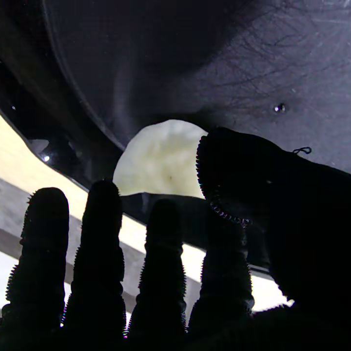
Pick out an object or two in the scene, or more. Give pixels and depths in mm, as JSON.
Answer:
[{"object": "dumpling", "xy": [161, 158], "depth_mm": 130}]

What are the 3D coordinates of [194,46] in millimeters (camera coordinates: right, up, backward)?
(6, 45, -93)

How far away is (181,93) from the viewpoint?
0.113m

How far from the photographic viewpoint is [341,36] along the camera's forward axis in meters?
0.080

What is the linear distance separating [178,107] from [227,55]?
0.034 m

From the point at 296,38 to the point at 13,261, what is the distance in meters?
0.353

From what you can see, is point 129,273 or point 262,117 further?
point 129,273

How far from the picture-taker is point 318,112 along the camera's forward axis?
0.340ft

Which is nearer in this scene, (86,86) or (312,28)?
(312,28)

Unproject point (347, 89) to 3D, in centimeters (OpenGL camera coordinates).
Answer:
(5.7, 2.8, -9.3)

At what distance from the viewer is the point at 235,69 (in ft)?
0.320

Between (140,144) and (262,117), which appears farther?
(140,144)

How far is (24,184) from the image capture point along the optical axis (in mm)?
316

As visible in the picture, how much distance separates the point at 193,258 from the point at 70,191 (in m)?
0.187

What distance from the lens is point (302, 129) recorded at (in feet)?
0.369

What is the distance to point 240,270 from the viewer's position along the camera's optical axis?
0.392 ft

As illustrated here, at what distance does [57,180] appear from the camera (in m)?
0.268
